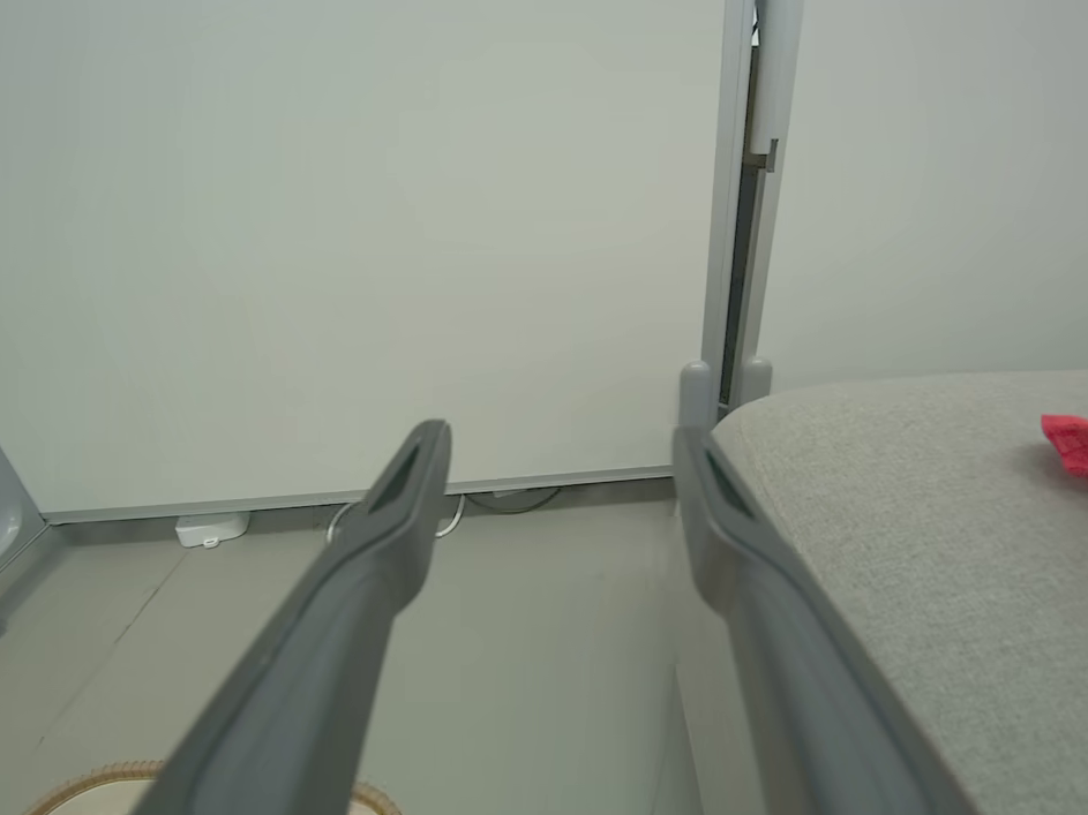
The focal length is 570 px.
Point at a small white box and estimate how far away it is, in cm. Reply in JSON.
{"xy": [204, 531], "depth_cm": 82.9}
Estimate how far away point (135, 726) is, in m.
0.589
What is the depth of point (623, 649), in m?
0.648
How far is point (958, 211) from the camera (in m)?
0.646
